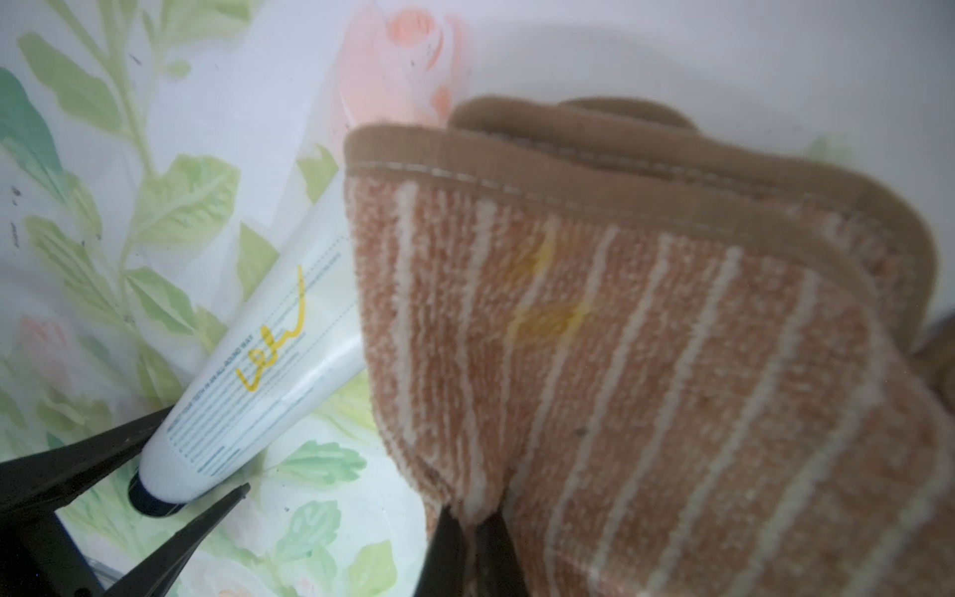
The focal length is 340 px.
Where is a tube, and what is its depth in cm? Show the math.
Pixel: (286, 355)
Edges: (222, 340), (316, 405)
Size in the image = √((316 − 222)² + (405 − 340)²) = 114 px
True size ≈ 4.2 cm
Depth = focal length × true size / size in the image = 340 × 4.2 / 114 = 12.5 cm
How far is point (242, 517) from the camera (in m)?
0.18
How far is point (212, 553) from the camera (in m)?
0.20
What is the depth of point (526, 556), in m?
0.09
